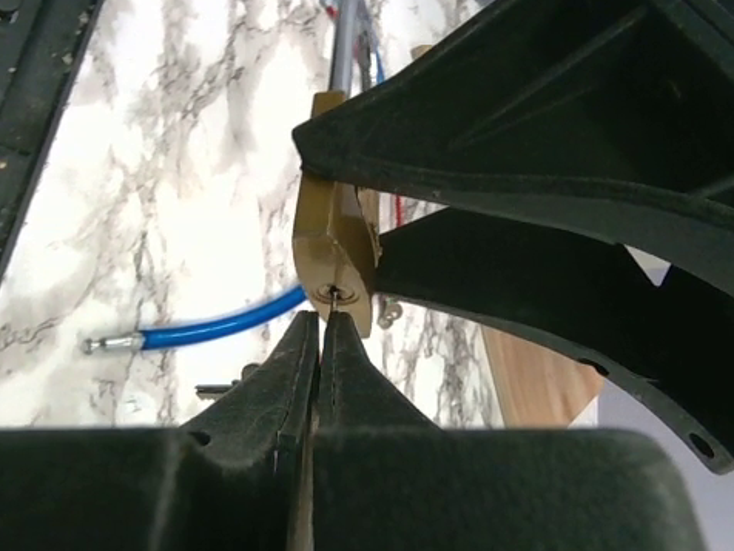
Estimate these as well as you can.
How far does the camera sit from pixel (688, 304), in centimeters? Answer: 16.7
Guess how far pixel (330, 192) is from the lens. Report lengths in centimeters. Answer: 13.7
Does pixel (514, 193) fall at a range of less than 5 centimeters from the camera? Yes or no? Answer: no
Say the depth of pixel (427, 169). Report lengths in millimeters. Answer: 129
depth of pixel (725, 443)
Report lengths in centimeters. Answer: 15.4
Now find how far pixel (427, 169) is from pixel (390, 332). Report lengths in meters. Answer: 0.397
